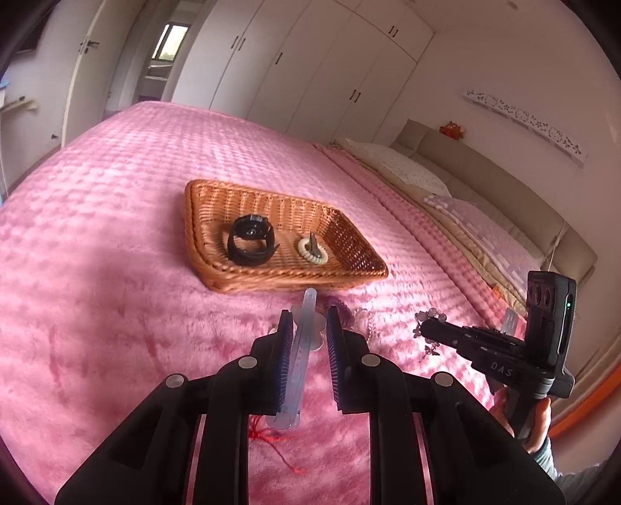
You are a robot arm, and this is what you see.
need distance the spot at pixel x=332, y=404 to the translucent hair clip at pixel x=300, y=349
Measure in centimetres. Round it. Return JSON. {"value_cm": 14}
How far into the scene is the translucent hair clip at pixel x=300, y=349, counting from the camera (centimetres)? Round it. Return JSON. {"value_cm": 11}
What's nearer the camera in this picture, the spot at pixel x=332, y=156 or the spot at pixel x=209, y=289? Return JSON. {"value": "spot at pixel x=209, y=289"}
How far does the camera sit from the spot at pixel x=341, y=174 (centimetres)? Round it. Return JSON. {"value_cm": 109}
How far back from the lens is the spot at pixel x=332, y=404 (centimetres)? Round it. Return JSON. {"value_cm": 21}
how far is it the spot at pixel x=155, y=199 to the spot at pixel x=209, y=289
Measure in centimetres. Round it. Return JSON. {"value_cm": 20}
